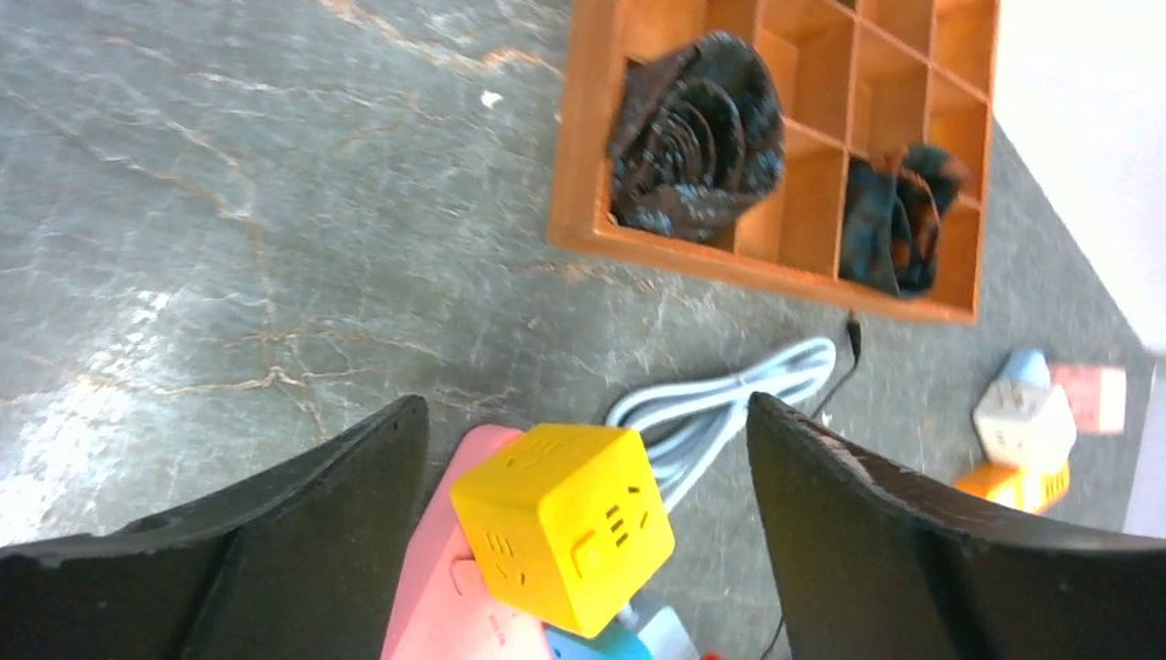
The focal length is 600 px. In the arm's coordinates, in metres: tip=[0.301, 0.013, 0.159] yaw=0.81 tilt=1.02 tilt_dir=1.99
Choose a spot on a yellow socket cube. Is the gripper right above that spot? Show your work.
Yellow socket cube: at (556, 502)
Where the gripper would land: (421, 380)
Error right in the picture ≈ 0.022 m
Error up in the picture ≈ -0.039 m
Picture right, in the arm's axes = (cos(yaw), sin(yaw)) = (cos(0.81), sin(0.81)) = (0.689, 0.724)
Picture up, in the arm's axes = (-sin(yaw), cos(yaw)) = (-0.724, 0.689)
Move = error right * picture right + error up * picture up = 0.022 * (0.689, 0.724) + (-0.039) * (-0.724, 0.689) = (0.043, -0.011) m
New position = tip + move = (0.301, 0.013) + (0.043, -0.011) = (0.344, 0.002) m
Distance to move = sqrt(0.043^2 + (-0.011)^2) = 0.044 m
Lined up (within 0.02 m)? 0.044 >= 0.02, so no
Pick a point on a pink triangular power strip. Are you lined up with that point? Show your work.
Pink triangular power strip: at (451, 624)
Where the gripper would land: (421, 380)
Error right in the picture ≈ 0.000 m
Error up in the picture ≈ -0.098 m
Picture right, in the arm's axes = (cos(yaw), sin(yaw)) = (cos(0.81), sin(0.81)) = (0.689, 0.724)
Picture up, in the arm's axes = (-sin(yaw), cos(yaw)) = (-0.724, 0.689)
Move = error right * picture right + error up * picture up = 0.000 * (0.689, 0.724) + (-0.098) * (-0.724, 0.689) = (0.071, -0.068) m
New position = tip + move = (0.301, 0.013) + (0.071, -0.068) = (0.372, -0.055) m
Distance to move = sqrt(0.071^2 + (-0.068)^2) = 0.098 m
Lined up (within 0.02 m)? 0.098 >= 0.02, so no
